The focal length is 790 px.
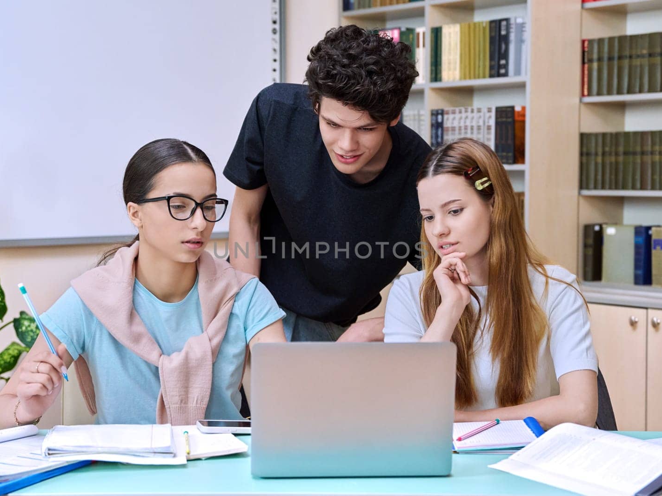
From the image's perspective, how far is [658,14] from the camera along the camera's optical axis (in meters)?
3.38

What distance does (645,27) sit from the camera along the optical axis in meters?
3.42

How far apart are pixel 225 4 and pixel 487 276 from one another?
220 cm

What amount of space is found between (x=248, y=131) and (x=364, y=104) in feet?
1.60

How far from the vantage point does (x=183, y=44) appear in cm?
331

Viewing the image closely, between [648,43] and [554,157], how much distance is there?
0.58 meters

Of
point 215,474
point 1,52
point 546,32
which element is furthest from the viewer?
point 546,32

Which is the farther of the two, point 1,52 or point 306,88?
point 1,52

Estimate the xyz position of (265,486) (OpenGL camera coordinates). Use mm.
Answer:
(-90, -327, -1078)

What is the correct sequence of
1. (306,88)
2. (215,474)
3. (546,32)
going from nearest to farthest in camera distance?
(215,474)
(306,88)
(546,32)

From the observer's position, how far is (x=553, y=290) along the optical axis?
67.2 inches

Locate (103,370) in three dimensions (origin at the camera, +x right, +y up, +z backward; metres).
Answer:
(-0.47, -0.25, -1.61)

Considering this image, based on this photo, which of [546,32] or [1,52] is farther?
[546,32]

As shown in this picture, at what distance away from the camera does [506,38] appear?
3391mm

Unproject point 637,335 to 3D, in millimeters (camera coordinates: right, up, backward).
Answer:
(1213, -347, -3132)

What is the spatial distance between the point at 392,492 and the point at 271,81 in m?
2.84

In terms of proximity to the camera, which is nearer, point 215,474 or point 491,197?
point 215,474

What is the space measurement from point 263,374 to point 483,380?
73cm

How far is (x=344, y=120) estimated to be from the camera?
5.46 ft

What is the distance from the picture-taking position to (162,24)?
3.24 m

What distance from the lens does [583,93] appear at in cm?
340

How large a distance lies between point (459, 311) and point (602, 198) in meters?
2.21

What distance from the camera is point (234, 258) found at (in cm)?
202
